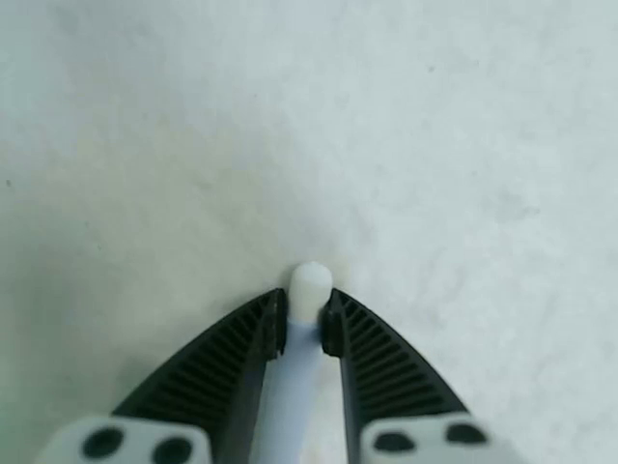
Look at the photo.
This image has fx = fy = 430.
In this image, the depth of the point at 216,145 is roughly 13.1 cm.
In camera coordinates, the thin white stick near 311,284 has a depth of 13.3 cm.
Measured in 3D, the distance from the thin white stick near 311,284 to the point at 111,216 is 6.7 cm.
In this image, the depth of the point at 319,232 is roughly 13.7 cm.
The estimated depth of the point at 444,333 from the camera is 14.5 cm.
In this image, the depth of the point at 15,246 is roughly 14.1 cm.
The camera sees the point at 274,150 at a depth of 13.1 cm.
